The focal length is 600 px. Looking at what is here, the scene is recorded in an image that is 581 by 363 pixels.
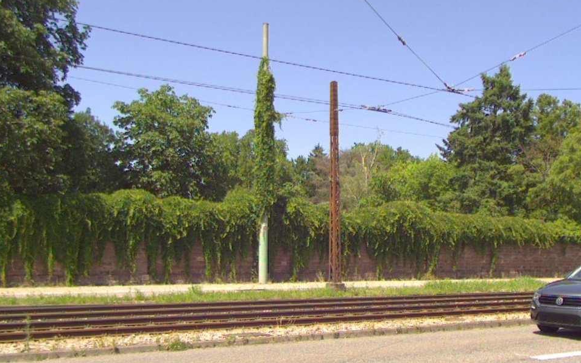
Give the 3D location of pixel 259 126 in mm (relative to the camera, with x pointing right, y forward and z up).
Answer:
(-1248, 24869, 2129)

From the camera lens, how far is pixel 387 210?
93.3 feet

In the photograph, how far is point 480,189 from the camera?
5423 centimetres

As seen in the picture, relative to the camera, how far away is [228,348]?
9.18m

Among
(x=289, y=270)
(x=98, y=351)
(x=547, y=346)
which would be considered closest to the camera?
(x=98, y=351)

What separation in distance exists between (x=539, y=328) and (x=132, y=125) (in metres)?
19.5

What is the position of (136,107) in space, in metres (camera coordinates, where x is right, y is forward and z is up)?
(-6.80, 27.07, 3.09)

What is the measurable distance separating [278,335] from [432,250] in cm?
2094

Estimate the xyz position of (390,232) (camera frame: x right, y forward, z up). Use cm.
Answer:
(476, 2853, -235)

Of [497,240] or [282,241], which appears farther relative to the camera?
[497,240]

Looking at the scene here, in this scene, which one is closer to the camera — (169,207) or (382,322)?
(382,322)

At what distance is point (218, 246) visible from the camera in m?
24.0

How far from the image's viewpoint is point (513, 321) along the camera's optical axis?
43.0 ft

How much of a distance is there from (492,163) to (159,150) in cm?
3863

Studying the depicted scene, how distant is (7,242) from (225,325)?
1161cm

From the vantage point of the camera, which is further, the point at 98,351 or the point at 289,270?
the point at 289,270

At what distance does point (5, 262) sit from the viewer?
20.1 m

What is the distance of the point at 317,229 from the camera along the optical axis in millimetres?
26388

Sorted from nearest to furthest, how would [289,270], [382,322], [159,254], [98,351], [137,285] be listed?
[98,351]
[382,322]
[137,285]
[159,254]
[289,270]

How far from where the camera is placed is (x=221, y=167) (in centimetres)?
2747

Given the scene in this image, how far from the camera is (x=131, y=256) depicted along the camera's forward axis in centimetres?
2208

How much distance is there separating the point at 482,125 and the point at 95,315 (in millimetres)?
51176

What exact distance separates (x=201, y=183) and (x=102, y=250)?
25.3ft
